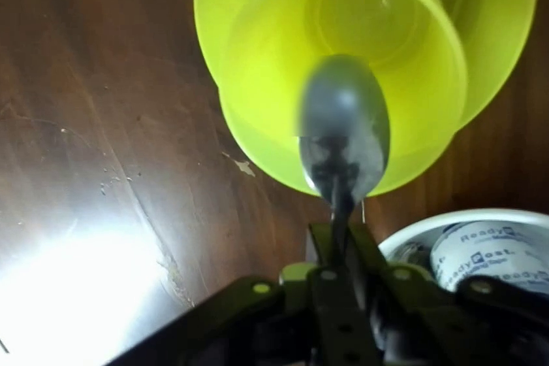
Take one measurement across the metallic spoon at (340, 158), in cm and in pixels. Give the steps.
True span ~ 2.7 cm
Edges: (300, 158), (387, 158)
Span in pixels = 387 - 300 = 87 px
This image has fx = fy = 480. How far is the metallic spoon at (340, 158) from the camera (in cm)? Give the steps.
Depth = focal length * true span / span in pixels = 480 * 2.7 / 87 = 14.9 cm
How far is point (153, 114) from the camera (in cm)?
29.0
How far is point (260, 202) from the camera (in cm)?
30.8
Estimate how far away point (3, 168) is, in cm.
35.9
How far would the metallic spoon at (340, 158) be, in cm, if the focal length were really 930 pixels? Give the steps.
Depth = focal length * true span / span in pixels = 930 * 2.7 / 87 = 28.9 cm
